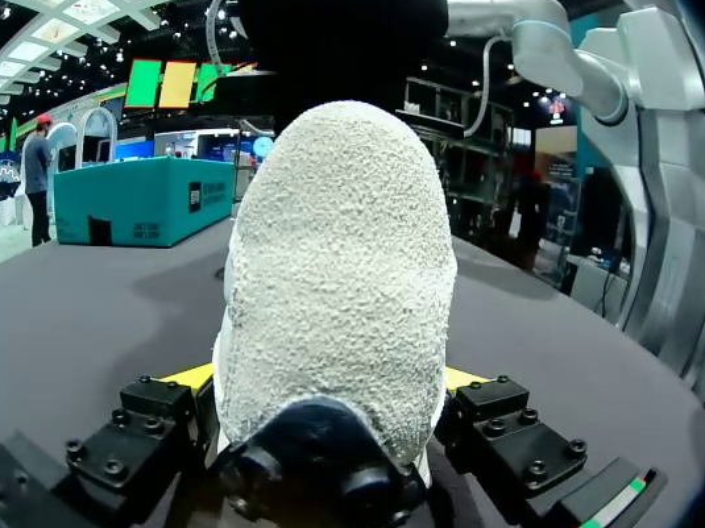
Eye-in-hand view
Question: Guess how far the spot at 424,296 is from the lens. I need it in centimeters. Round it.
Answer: around 7 centimeters

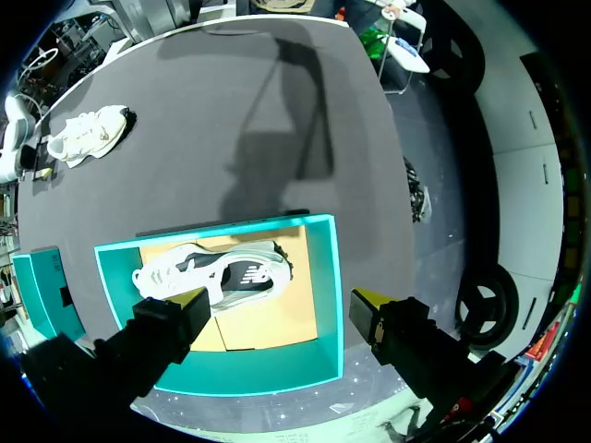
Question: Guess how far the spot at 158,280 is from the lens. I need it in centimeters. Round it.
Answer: around 27 centimeters

